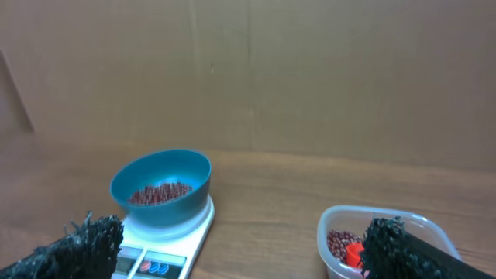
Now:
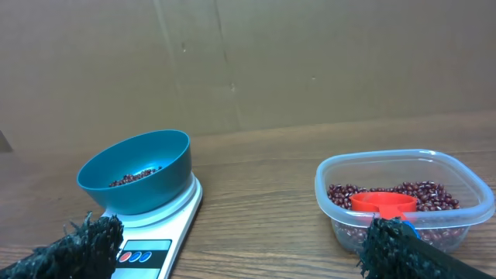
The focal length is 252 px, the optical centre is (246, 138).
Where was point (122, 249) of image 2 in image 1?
[142, 258]
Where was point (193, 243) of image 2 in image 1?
[204, 262]
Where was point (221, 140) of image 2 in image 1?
[233, 158]
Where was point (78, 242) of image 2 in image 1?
on the gripper
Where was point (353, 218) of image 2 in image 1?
[345, 271]
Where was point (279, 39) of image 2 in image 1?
[302, 76]
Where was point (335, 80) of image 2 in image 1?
[347, 121]
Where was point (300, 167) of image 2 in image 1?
[304, 201]
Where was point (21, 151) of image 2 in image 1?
[44, 134]
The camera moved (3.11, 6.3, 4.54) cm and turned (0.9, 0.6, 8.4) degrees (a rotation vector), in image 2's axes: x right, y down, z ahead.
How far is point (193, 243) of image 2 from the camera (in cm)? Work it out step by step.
In image 1: (204, 262)
Lens distortion: small
Without the rotation = (204, 262) rotated by (-0.9, -0.6, -8.4) degrees = (220, 272)
Parallax in y = 272 - 243 = 29 px
Pixels from centre = 272 - 138 = 134 px
Depth = (focal length * move down - pixels from centre * move ahead) / parallax = (252 * 6.3 - 134 * 4.54) / 29 = (1587.6 - 608.36) / 29 = 979.24 / 29 = 33.8 cm
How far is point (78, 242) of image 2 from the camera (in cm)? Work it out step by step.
In image 1: it moves with the camera, so can't triangulate
Depth ~ 7.0 cm
